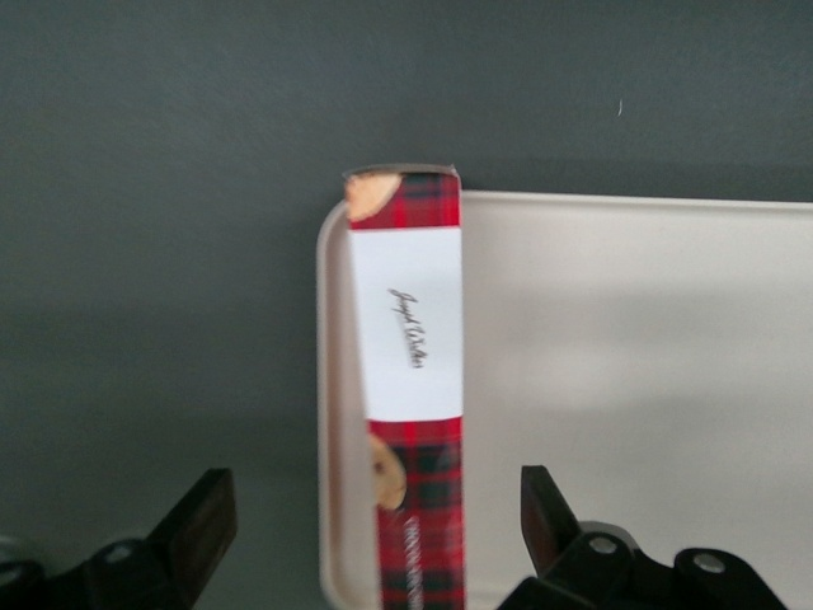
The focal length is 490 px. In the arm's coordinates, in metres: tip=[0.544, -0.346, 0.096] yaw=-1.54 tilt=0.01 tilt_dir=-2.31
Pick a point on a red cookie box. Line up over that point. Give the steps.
Red cookie box: pixel (407, 381)
Spot straight below the gripper: (376, 445)
Gap right in the image ≈ 0.012 m
Gap up in the image ≈ 0.025 m
Image right, in the arm's axes = (cos(yaw), sin(yaw)) = (cos(-1.54), sin(-1.54)) = (0.031, -1.000)
Image up, in the arm's axes = (-sin(yaw), cos(yaw)) = (1.000, 0.031)
Move = gap right × image right + gap up × image up = 0.012 × (0.031, -1.000) + 0.025 × (1.000, 0.031) = (0.025, -0.011) m
Target = tip + move = (0.544, -0.346) + (0.025, -0.011) = (0.569, -0.357) m
Length of the move = √(0.025² + (-0.011)²) = 0.027 m
Lined up already (within 0.02 m)? 0.027 ≥ 0.02, so no
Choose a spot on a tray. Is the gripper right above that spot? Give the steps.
Tray: pixel (634, 381)
Spot straight below the gripper: (376, 445)
Gap right in the image ≈ 0.130 m
Gap up in the image ≈ -0.002 m
Image right, in the arm's axes = (cos(yaw), sin(yaw)) = (cos(-1.54), sin(-1.54)) = (0.031, -1.000)
Image up, in the arm's axes = (-sin(yaw), cos(yaw)) = (1.000, 0.031)
Move = gap right × image right + gap up × image up = 0.130 × (0.031, -1.000) + (-0.002) × (1.000, 0.031) = (0.002, -0.130) m
Target = tip + move = (0.544, -0.346) + (0.002, -0.130) = (0.546, -0.476) m
Length of the move = √(0.002² + (-0.130)²) = 0.130 m
Lined up (within 0.02 m)? 0.130 ≥ 0.02, so no
